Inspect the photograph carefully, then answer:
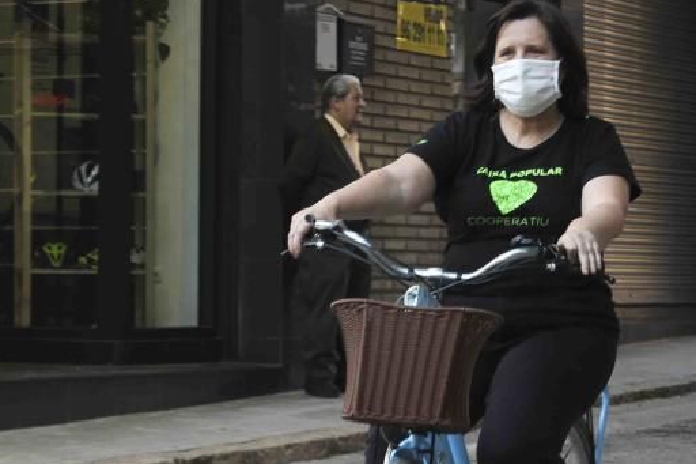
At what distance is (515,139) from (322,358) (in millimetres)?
15636

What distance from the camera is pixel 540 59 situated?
30.8 feet

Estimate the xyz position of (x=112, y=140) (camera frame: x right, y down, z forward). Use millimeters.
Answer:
(-1477, -570, 24643)

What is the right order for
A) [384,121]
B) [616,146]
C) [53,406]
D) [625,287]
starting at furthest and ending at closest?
1. [625,287]
2. [384,121]
3. [53,406]
4. [616,146]

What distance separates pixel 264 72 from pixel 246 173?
2.23ft

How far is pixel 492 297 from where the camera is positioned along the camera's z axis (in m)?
9.07

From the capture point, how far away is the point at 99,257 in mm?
24627

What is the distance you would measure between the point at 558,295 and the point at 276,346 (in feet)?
54.9

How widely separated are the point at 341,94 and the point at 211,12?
1223mm

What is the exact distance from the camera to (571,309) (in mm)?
9069

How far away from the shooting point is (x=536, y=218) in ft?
30.6

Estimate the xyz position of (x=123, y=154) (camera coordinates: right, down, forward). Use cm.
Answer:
(-141, -49, 2472)

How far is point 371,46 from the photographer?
28.3m

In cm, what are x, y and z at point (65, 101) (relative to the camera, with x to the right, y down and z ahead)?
(-177, -82, 2466)

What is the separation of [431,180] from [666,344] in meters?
25.8

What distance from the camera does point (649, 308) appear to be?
1458 inches

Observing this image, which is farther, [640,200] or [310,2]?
[640,200]

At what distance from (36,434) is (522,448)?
1293 centimetres

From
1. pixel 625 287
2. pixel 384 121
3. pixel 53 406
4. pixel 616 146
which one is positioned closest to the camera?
pixel 616 146

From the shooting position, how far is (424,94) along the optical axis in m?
30.2

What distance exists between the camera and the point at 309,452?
69.4 feet

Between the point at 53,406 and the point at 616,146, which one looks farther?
the point at 53,406

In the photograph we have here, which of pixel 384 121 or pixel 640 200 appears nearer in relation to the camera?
pixel 384 121
